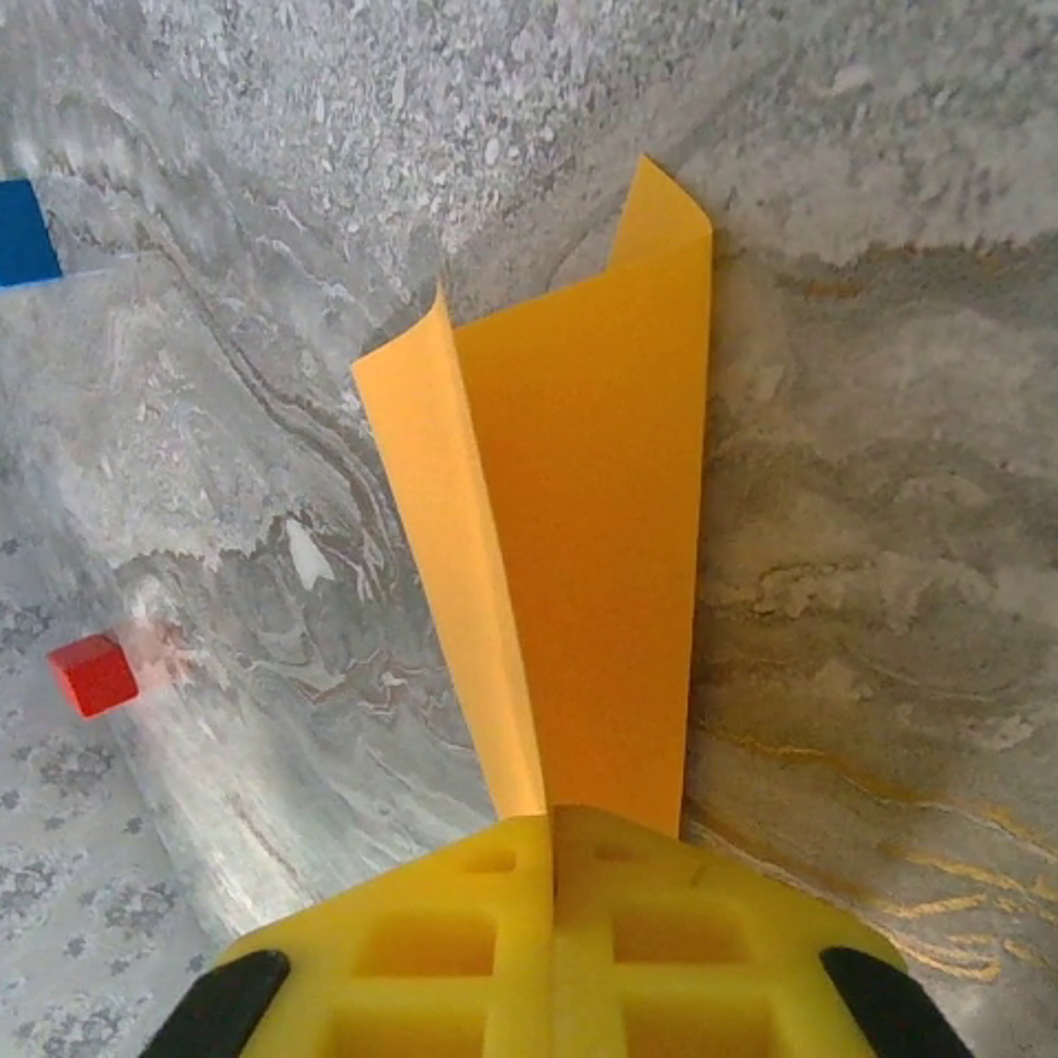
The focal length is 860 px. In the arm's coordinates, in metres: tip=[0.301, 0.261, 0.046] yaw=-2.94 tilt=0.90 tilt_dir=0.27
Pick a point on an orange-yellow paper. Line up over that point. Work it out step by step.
Orange-yellow paper: pixel (538, 428)
Spot straight below the gripper: (734, 735)
Gap right in the picture ~ -0.019 m
Gap up in the picture ~ 0.041 m
Picture right, in the arm's axes = (cos(yaw), sin(yaw)) = (cos(-2.94), sin(-2.94)) = (-0.980, -0.200)
Picture up, in the arm's axes = (-sin(yaw), cos(yaw)) = (0.200, -0.980)
Move = gap right * picture right + gap up * picture up = -0.019 * (-0.980, -0.200) + 0.041 * (0.200, -0.980) = (0.027, -0.036) m
New position = tip + move = (0.301, 0.261) + (0.027, -0.036) = (0.328, 0.225) m
Distance to move = sqrt(0.027**2 + (-0.036)**2) = 0.045 m
Already lined up (within 0.02 m)? 0.045 >= 0.02, so no
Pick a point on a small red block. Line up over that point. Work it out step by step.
Small red block: pixel (93, 671)
Spot straight below the gripper: (734, 735)
Gap right in the picture ~ -0.391 m
Gap up in the picture ~ -0.204 m, ignoring height (the point only appears above the landing spot because of the viewpoint)
Picture right, in the arm's axes = (cos(yaw), sin(yaw)) = (cos(-2.94), sin(-2.94)) = (-0.980, -0.200)
Picture up, in the arm's axes = (-sin(yaw), cos(yaw)) = (0.200, -0.980)
Move = gap right * picture right + gap up * picture up = -0.391 * (-0.980, -0.200) + (-0.204) * (0.200, -0.980) = (0.342, 0.278) m
New position = tip + move = (0.301, 0.261) + (0.342, 0.278) = (0.643, 0.539) m
Distance to move = sqrt(0.342**2 + 0.278**2) = 0.441 m
Already lined up (within 0.02 m)? 0.441 >= 0.02, so no
